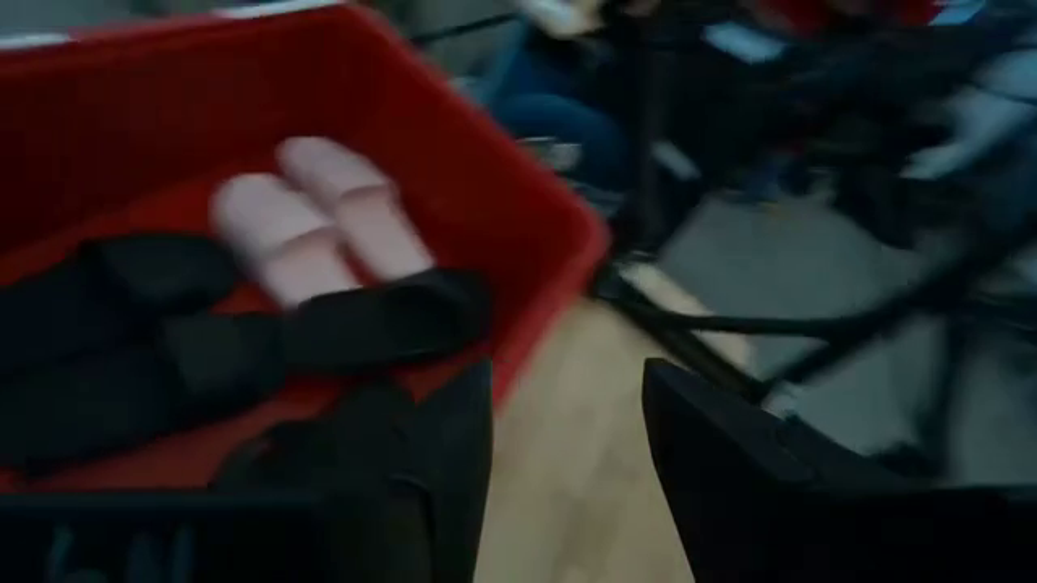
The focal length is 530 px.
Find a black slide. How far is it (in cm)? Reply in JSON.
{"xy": [85, 306], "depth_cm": 46.4}
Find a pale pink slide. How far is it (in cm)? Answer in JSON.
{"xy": [329, 170], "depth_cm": 65.4}
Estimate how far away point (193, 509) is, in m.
0.035
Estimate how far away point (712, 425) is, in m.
0.075
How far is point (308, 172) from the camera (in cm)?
65.6
